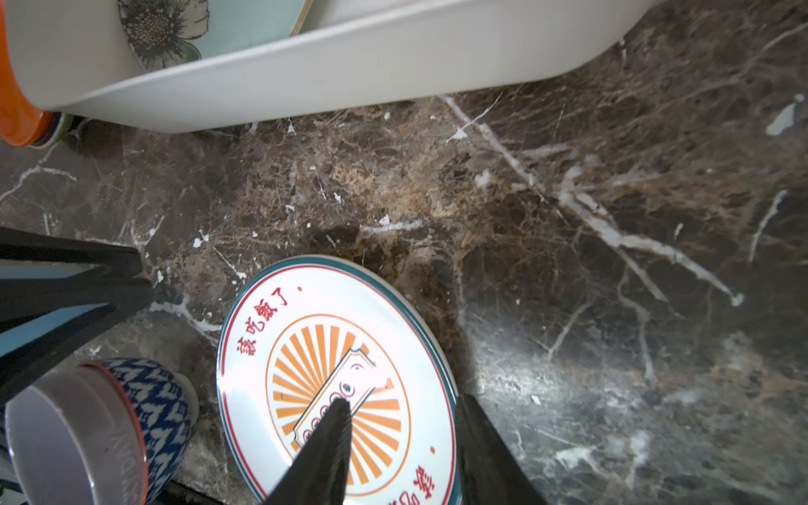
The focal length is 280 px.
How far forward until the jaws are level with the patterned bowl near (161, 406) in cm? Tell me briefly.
Approx. 7.8 centimeters.
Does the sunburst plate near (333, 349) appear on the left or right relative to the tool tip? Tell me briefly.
Left, as far as I can tell.
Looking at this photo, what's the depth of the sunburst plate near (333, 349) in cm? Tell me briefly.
The depth is 18.4 centimeters.
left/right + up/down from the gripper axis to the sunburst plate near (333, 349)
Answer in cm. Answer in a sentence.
Move the gripper 4.5 centimeters to the left and 5.0 centimeters down.
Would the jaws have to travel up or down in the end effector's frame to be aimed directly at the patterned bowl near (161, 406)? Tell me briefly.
It's down in the gripper's frame.
